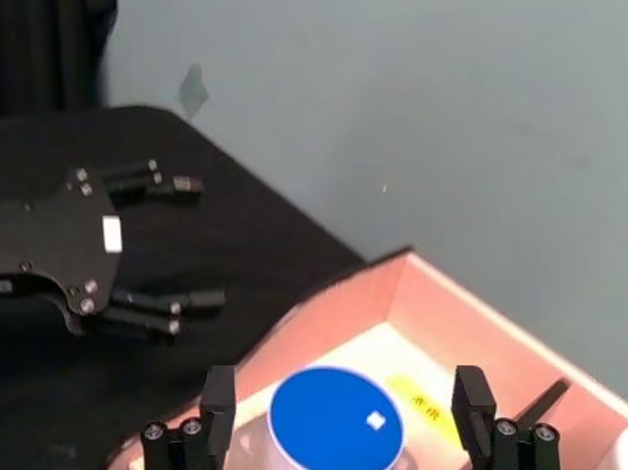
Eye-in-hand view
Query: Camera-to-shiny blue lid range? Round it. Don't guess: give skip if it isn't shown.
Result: 21 cm
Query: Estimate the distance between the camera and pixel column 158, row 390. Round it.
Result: 37 cm
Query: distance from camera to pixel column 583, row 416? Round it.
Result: 26 cm
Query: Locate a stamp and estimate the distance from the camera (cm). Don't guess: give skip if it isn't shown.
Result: skip
